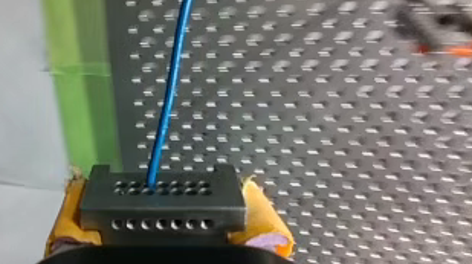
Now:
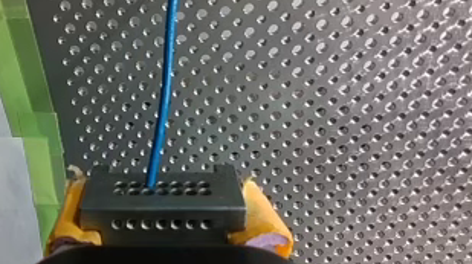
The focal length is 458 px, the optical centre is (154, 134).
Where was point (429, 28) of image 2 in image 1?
out of view
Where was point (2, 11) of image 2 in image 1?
[79, 66]
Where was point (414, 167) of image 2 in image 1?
out of view
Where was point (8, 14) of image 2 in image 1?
[86, 70]
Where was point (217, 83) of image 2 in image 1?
[314, 167]
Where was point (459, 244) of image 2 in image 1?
out of view
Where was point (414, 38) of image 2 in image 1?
out of view
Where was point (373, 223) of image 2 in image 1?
out of view
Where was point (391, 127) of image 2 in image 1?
out of view
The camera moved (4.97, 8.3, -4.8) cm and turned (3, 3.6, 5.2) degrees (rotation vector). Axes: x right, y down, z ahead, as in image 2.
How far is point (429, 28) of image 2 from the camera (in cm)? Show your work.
Same point in image 1: out of view, so can't triangulate
Estimated depth ≈ 38.5 cm
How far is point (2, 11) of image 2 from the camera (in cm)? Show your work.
Same point in image 1: (79, 66)
Lens distortion: small
With the camera's turn undone = (79, 66) rotated by (-3, -3.6, -5.2) degrees = (45, 98)
Shift in y = 98 - 11 = 87 px
Pixels from centre = 98 - 134 = -36 px
Depth = (focal length * move down - pixels from centre * move ahead) / shift = (458 * 8.3 - (-36) * (-4.8)) / 87 = (3801.4 - 172.8) / 87 = 3628.6 / 87 = 41.7 cm
